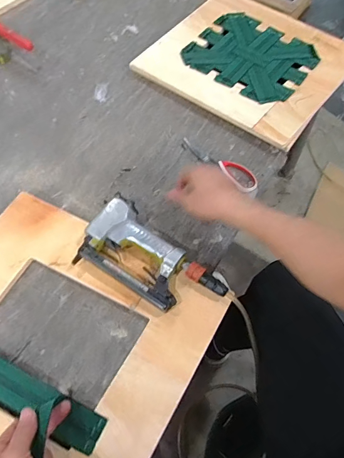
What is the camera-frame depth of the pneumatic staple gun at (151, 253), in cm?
59.5
